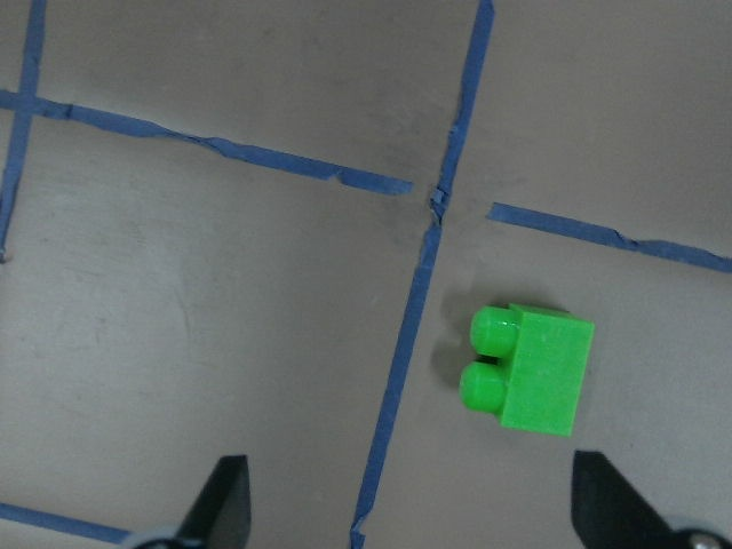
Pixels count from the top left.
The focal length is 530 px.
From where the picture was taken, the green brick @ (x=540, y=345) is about eleven inches away.
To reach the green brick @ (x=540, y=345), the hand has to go right.
